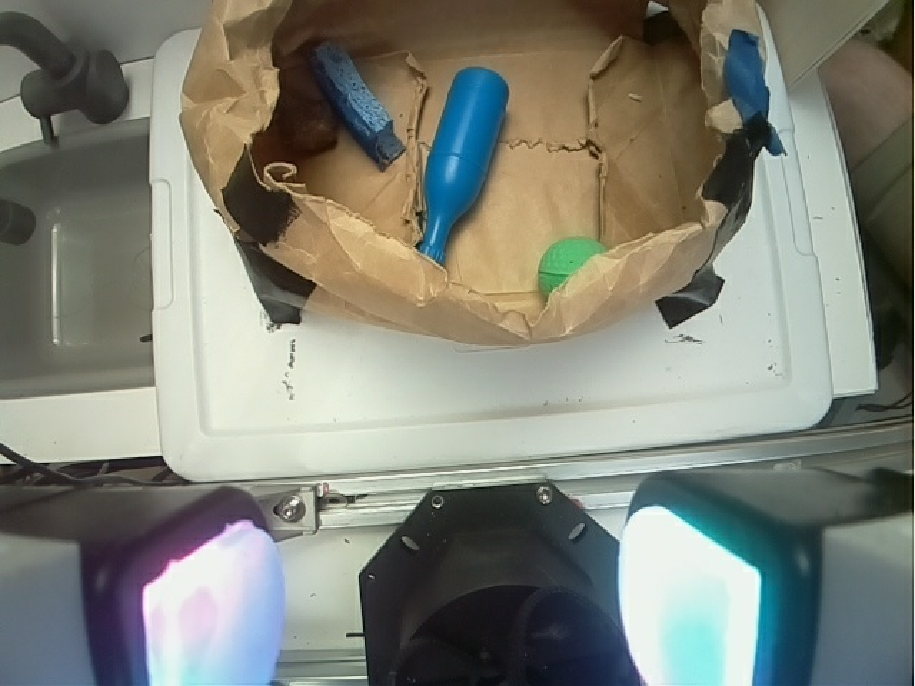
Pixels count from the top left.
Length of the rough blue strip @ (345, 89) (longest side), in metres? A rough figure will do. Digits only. 0.08
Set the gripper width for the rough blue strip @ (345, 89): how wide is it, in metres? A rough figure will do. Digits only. 0.02
